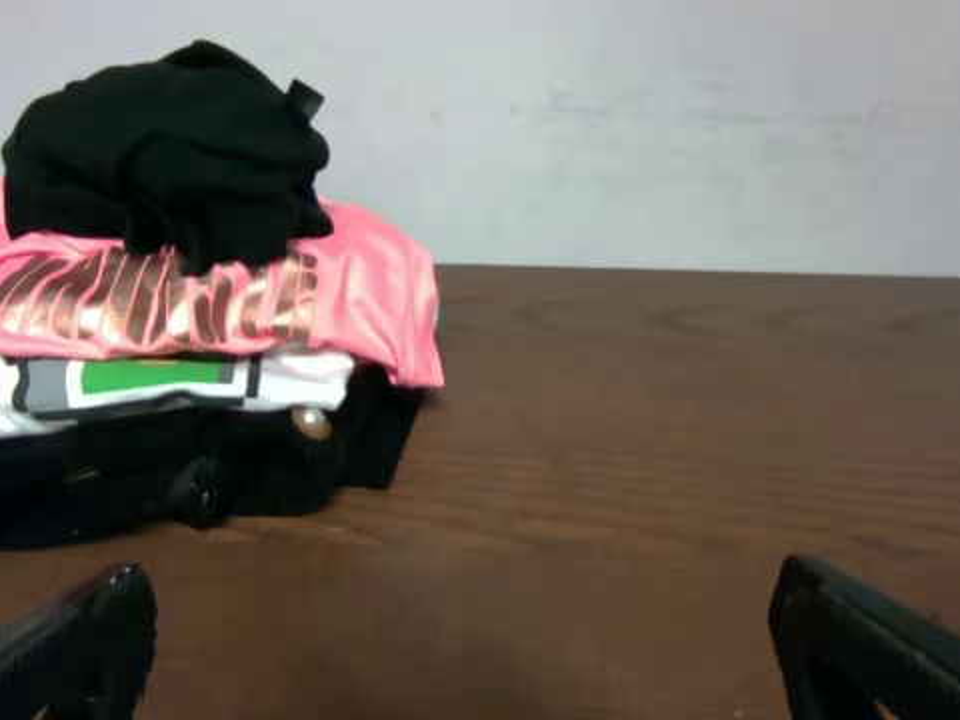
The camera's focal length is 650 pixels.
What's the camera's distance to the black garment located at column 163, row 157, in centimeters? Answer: 29.3 centimeters.
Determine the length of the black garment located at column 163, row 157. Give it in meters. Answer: 0.159 meters.
